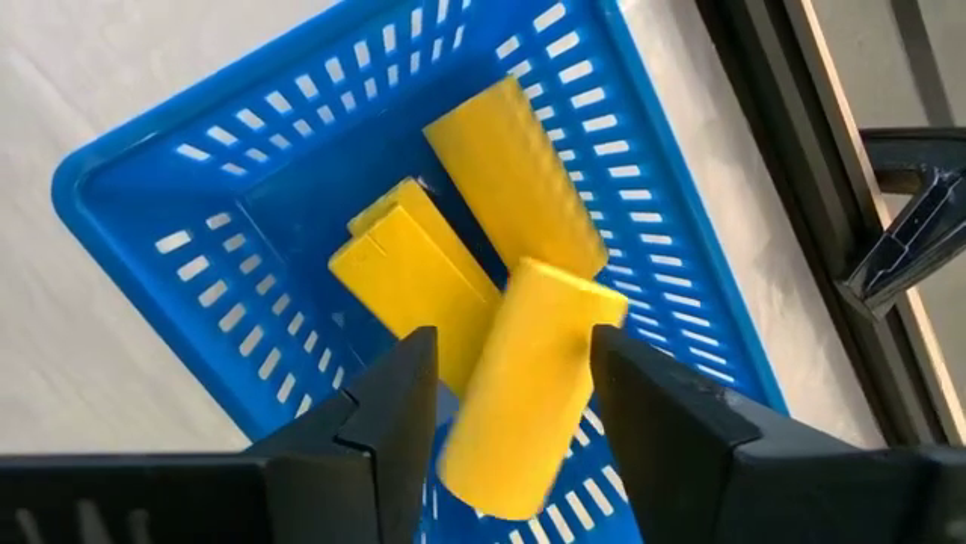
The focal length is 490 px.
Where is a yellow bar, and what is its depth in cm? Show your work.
Pixel: (400, 274)
Opposite edges: (389, 329), (454, 264)
Apparent size = √((454 − 389)² + (329 − 264)²) = 92 px
Real size ≈ 2.4 cm
Depth = focal length × real size ÷ apparent size = 490 × 2.4 ÷ 92 = 12.8 cm
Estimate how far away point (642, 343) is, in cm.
9.5
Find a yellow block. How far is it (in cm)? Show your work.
Pixel: (532, 386)
Opposite edges: (481, 512), (575, 277)
Apparent size = √((575 − 481)² + (512 − 277)²) = 253 px
Real size ≈ 6.1 cm
Depth = focal length × real size ÷ apparent size = 490 × 6.1 ÷ 253 = 11.8 cm
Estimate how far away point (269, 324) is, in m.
0.13
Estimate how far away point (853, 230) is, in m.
0.19
